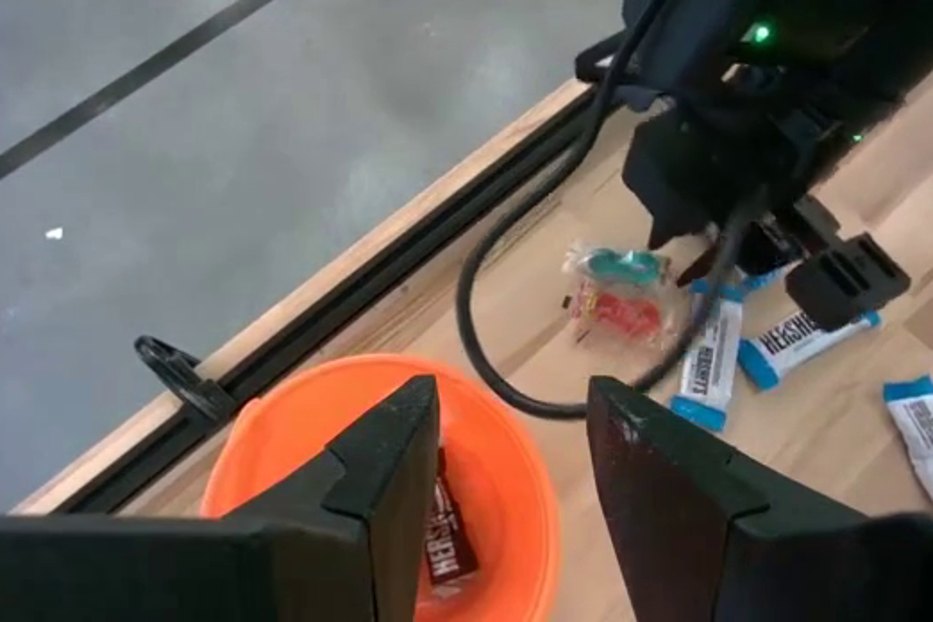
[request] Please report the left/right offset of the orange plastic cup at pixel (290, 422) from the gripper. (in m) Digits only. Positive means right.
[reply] -0.091
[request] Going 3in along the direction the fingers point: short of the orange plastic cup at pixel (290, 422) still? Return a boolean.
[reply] true
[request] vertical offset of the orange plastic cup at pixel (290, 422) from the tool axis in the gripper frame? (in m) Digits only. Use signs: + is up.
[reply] -0.085
